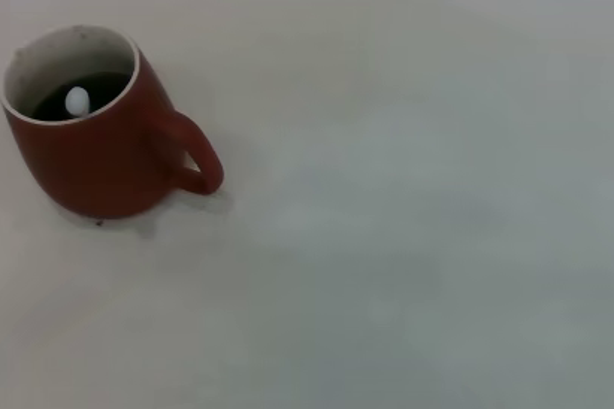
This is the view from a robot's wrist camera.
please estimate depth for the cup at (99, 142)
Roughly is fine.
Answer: 52 cm
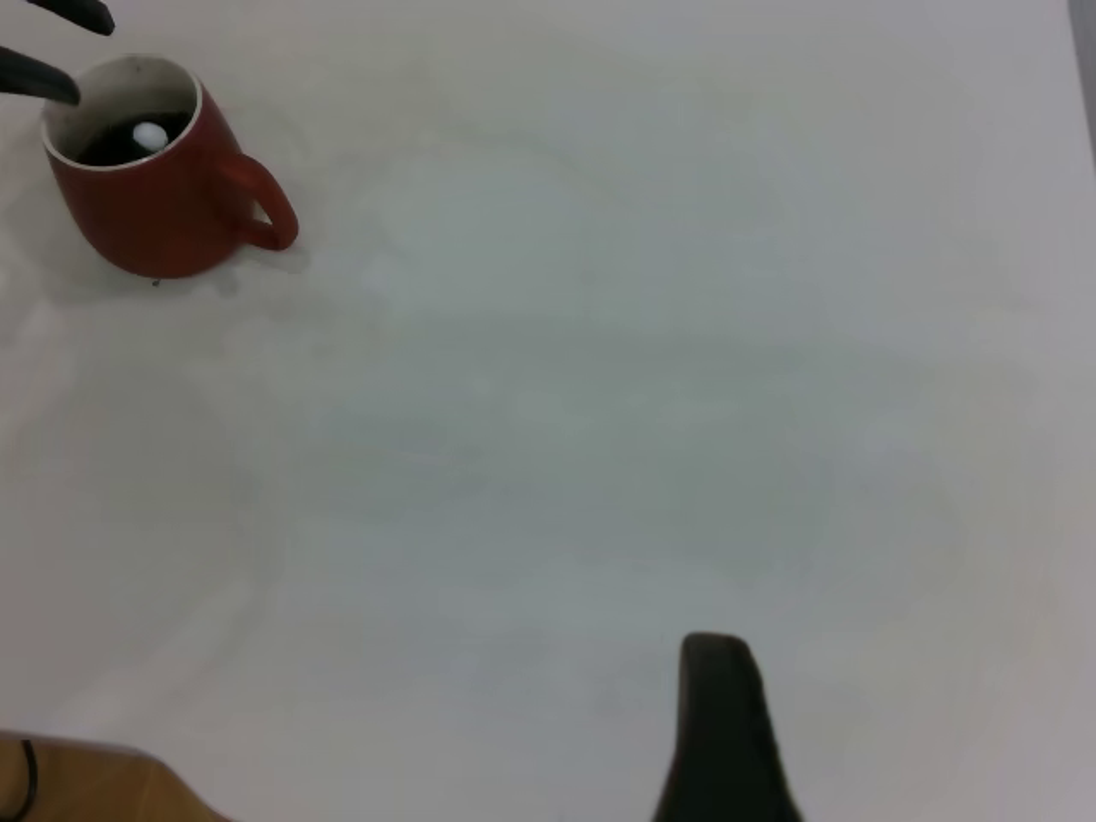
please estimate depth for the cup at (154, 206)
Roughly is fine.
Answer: 53 cm
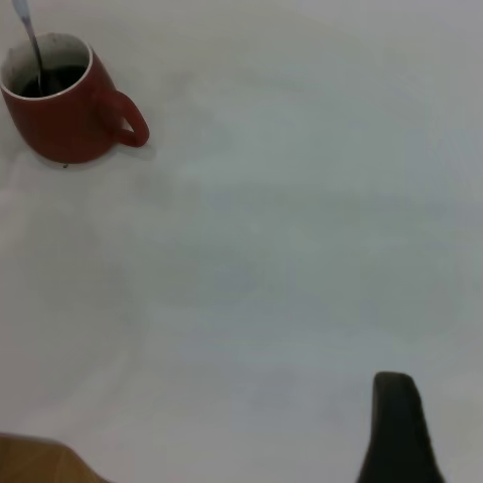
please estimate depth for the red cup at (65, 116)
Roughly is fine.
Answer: 53 cm
